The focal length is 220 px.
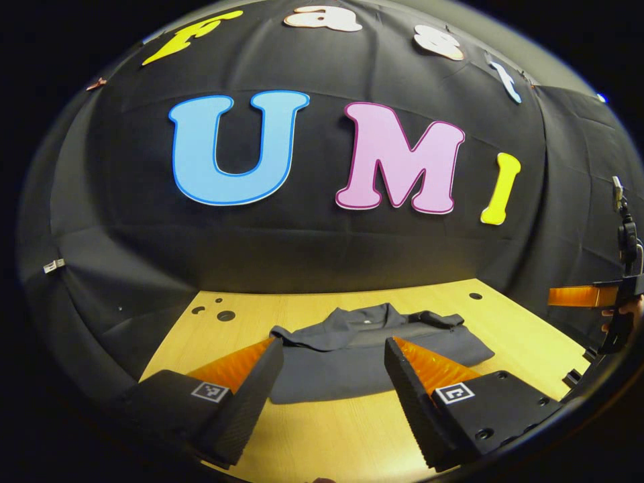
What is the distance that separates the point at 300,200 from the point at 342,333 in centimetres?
37.5

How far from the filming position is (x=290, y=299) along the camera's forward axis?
0.643 metres

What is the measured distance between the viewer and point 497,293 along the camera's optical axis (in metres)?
0.613

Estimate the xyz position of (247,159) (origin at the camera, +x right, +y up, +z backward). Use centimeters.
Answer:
(-17.0, 20.7, -43.1)

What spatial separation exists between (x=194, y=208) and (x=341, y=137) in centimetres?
39.9

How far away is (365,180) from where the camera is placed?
48.6 centimetres

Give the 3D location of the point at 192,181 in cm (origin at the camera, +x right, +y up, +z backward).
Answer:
(-30.5, 16.0, -42.1)

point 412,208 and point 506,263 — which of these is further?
point 506,263

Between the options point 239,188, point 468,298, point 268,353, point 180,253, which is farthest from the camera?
point 468,298

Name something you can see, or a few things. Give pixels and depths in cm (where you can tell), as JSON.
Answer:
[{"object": "dark garment", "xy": [369, 355], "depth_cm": 39.0}, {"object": "table", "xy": [336, 436]}]

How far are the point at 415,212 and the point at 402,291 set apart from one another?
0.324 meters

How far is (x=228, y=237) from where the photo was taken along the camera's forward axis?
1.709ft

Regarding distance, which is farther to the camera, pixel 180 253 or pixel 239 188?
pixel 180 253

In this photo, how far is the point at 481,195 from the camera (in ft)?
1.761

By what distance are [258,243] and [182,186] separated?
26.0cm

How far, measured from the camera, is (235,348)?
415 mm

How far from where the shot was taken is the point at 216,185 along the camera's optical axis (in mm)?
438

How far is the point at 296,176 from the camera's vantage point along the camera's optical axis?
46.8 cm
